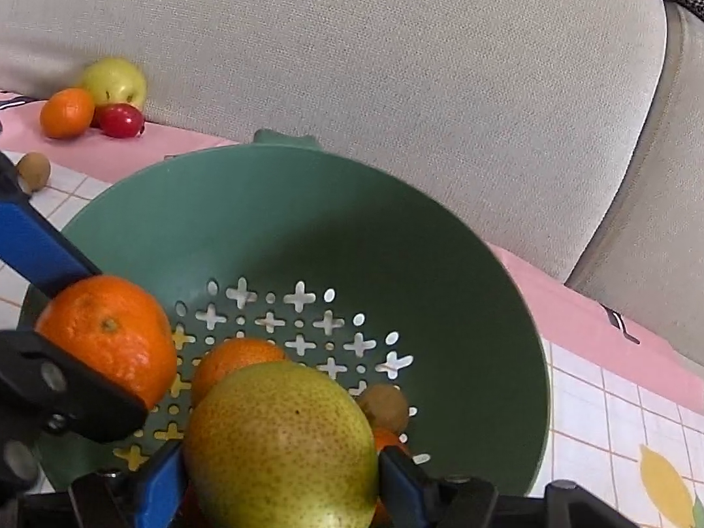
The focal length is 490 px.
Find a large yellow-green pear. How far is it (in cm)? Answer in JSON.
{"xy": [282, 462], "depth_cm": 11.5}
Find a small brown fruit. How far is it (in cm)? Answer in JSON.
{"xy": [383, 406], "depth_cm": 21.9}
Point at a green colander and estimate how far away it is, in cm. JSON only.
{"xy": [488, 341], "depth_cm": 20.6}
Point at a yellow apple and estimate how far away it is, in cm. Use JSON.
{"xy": [115, 80], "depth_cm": 34.9}
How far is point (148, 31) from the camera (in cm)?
35.8
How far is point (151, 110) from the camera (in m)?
0.398
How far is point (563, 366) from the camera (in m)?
0.289
